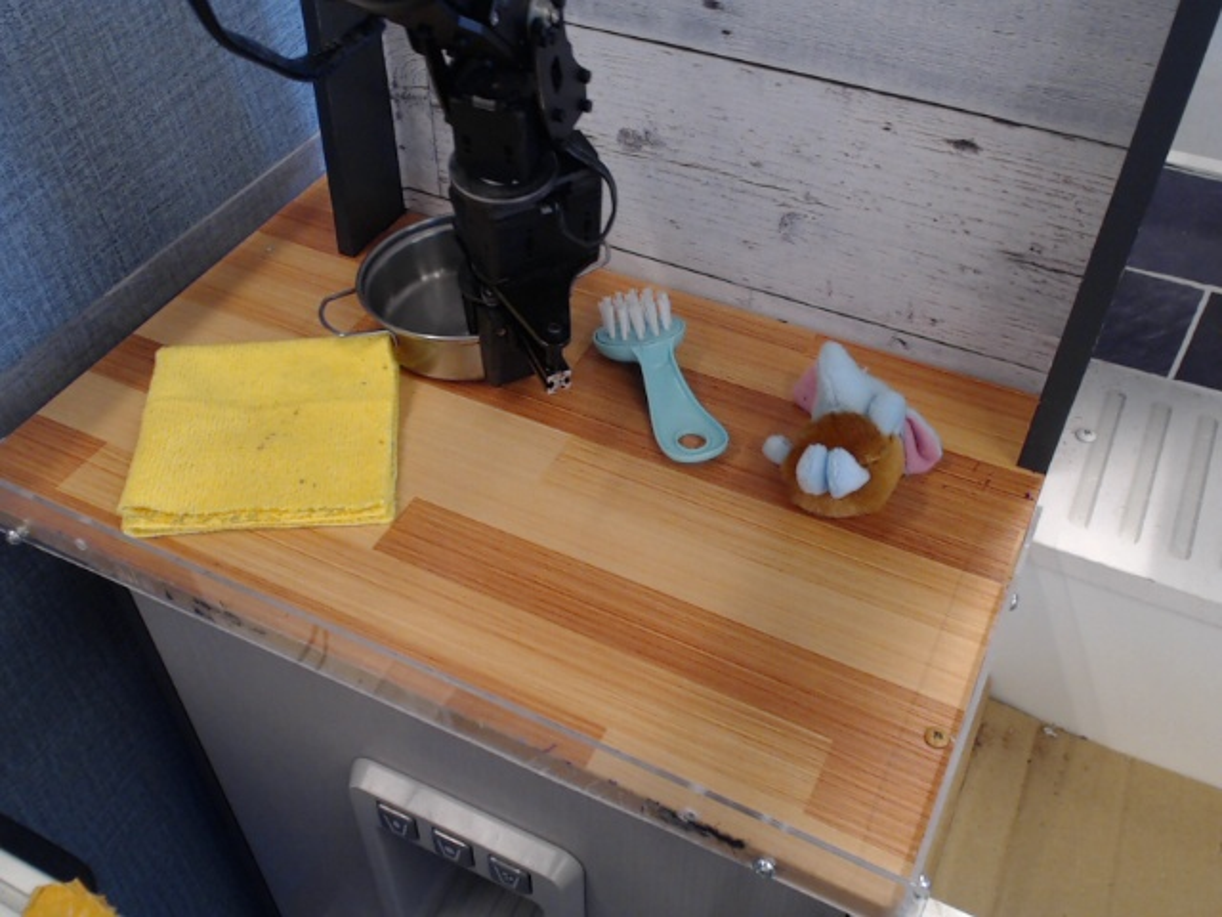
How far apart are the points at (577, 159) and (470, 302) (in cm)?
8.4
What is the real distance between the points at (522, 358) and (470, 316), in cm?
2.8
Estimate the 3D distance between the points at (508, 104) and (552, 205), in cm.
5.0
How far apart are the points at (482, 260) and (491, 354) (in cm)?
4.2
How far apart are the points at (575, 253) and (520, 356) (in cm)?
5.7
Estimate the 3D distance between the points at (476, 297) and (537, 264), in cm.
4.1
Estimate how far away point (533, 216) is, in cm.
43.2
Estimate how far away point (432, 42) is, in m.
0.385
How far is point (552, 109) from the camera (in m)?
0.393
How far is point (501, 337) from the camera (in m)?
0.462
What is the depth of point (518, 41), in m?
0.359
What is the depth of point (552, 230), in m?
0.441
